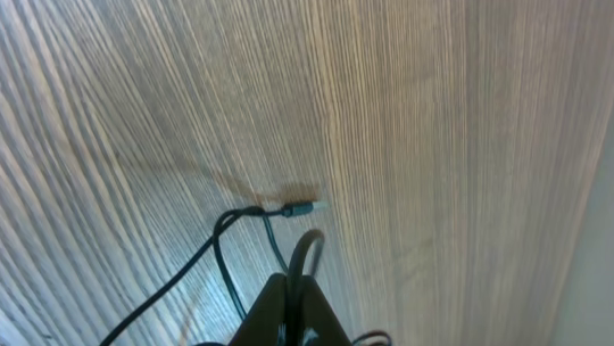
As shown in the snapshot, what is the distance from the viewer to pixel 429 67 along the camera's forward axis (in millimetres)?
273

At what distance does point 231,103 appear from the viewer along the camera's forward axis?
0.683 feet

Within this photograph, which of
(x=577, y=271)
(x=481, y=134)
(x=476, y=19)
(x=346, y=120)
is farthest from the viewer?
(x=577, y=271)

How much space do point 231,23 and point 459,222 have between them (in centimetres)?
29.9

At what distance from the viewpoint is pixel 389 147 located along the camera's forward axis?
285 millimetres

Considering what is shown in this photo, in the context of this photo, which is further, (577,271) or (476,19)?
(577,271)

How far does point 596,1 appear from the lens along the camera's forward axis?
13.51 inches

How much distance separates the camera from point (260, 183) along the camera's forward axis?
240 mm

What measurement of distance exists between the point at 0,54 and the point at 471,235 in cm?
41.0

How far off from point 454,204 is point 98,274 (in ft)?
0.996

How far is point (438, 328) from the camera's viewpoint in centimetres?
44.8

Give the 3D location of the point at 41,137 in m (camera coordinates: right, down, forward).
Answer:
(-0.125, -0.017, 0.169)

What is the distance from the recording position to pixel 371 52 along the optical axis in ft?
0.793

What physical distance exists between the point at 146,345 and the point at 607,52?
0.508 metres

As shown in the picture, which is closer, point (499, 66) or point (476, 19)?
point (476, 19)

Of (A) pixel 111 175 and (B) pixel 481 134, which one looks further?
(B) pixel 481 134

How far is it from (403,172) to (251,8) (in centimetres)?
17.8

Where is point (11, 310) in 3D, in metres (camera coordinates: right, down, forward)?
(-0.159, 0.074, 0.194)

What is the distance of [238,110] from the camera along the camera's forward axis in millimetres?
212

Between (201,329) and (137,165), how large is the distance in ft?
0.447

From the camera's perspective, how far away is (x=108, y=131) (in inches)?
7.17

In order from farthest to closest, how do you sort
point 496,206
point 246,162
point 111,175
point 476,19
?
point 496,206 > point 476,19 > point 246,162 > point 111,175

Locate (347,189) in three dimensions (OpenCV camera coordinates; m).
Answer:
(0.030, 0.012, 0.281)
